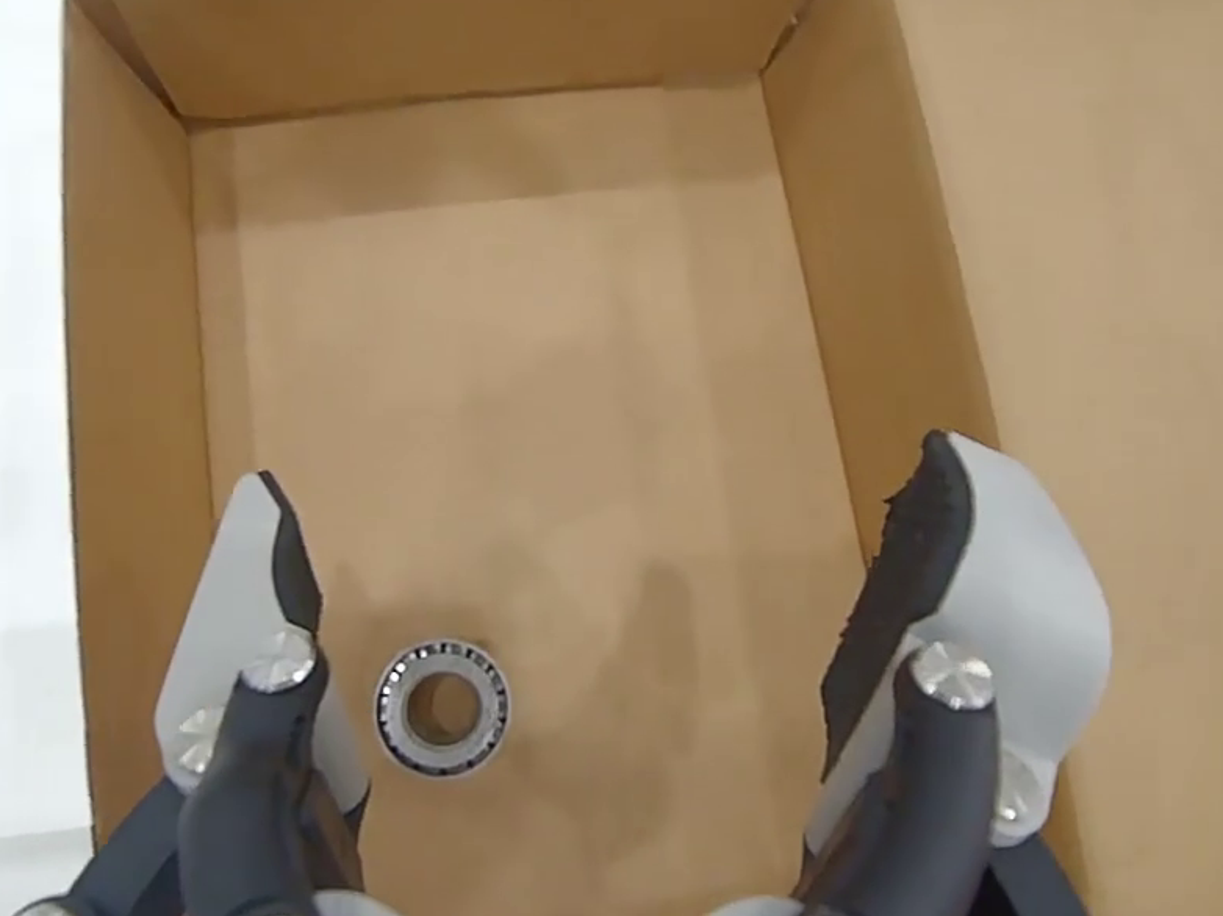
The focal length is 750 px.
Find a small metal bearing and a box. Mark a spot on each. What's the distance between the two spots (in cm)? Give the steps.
Small metal bearing: pixel (444, 657), depth ≈ 20.6 cm
Box: pixel (1189, 158), depth ≈ 18.0 cm
Difference in the image plane ≈ 23.3 cm
Depth difference = 20.6 - 18.0 = 2.6 cm
Distance = sqrt(difference in the image plane^2 + depth difference^2) = sqrt(23.3^2 + 2.6^2) = 23.4 cm
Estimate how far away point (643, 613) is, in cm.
22.6
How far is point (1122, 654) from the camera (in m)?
0.17
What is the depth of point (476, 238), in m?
0.24
